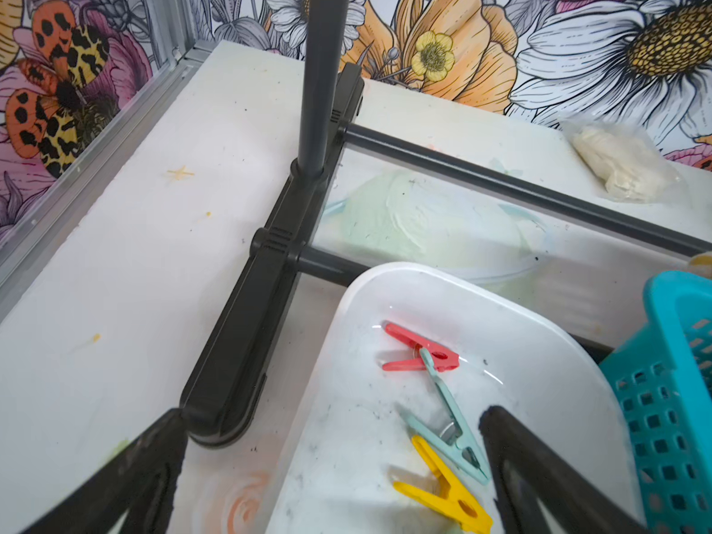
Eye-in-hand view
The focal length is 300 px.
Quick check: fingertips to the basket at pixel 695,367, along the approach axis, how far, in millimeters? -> The basket at pixel 695,367: 36 millimeters.
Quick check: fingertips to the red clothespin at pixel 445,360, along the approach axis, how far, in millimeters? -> The red clothespin at pixel 445,360: 99 millimeters.
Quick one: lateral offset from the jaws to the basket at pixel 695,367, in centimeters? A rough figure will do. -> Looks like 16 centimeters to the right.
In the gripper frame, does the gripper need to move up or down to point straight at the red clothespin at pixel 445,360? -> Move down.
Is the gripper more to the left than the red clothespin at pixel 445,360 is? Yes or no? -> yes
